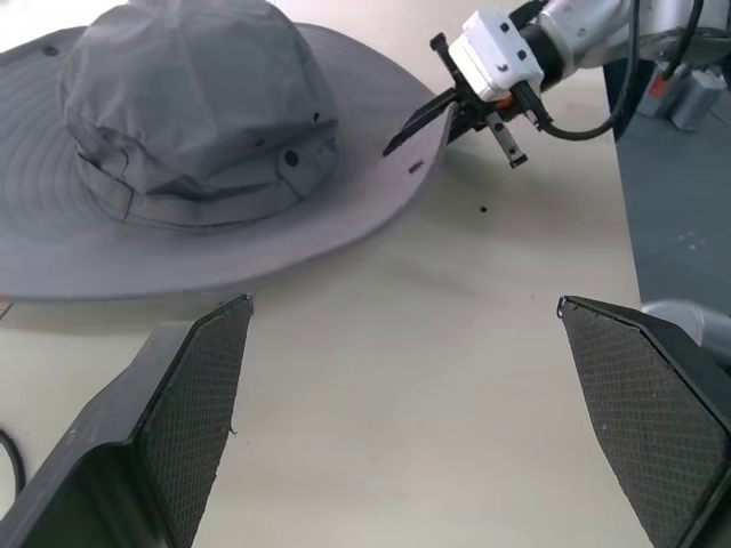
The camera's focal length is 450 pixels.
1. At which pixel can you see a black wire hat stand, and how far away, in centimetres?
I can't see the black wire hat stand here.
